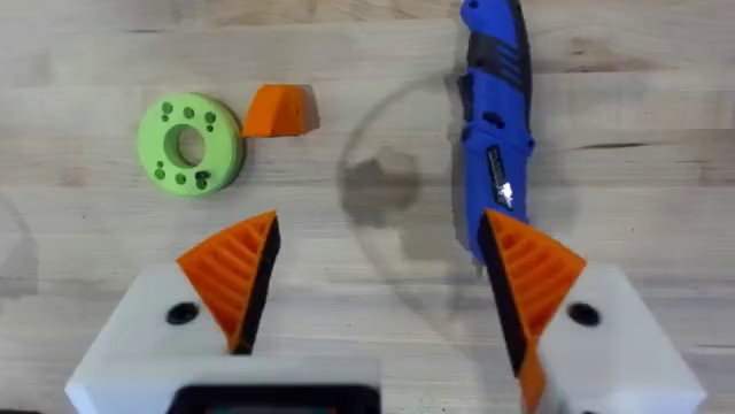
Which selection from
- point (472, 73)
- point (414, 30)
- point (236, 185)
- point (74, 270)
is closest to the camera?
point (472, 73)

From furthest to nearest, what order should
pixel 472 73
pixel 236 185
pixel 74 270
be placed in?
1. pixel 74 270
2. pixel 236 185
3. pixel 472 73

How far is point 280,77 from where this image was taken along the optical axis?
0.360m

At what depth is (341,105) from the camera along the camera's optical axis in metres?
0.359

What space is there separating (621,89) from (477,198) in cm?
14.7

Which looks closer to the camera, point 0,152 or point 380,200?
point 380,200

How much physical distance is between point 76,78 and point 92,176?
0.089 metres

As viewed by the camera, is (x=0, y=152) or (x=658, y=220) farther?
(x=0, y=152)

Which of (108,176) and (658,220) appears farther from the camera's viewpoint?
(108,176)

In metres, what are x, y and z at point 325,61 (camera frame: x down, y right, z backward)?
(-0.117, -0.040, -0.354)

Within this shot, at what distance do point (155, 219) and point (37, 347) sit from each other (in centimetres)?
20.1

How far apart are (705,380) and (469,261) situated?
231 millimetres

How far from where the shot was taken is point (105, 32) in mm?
369

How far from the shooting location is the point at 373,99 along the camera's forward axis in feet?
1.165

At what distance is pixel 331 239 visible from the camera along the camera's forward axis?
0.381 m

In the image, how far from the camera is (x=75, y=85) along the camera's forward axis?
1.247ft

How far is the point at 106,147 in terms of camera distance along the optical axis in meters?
0.388

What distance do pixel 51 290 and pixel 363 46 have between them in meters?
0.390

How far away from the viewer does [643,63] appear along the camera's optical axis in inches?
12.95

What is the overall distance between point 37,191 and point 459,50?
0.414m

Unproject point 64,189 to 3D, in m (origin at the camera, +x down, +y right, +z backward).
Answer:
(-0.011, -0.293, -0.400)

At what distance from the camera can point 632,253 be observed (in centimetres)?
35.5

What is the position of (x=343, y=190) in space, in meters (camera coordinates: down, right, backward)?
(-0.009, -0.025, -0.372)
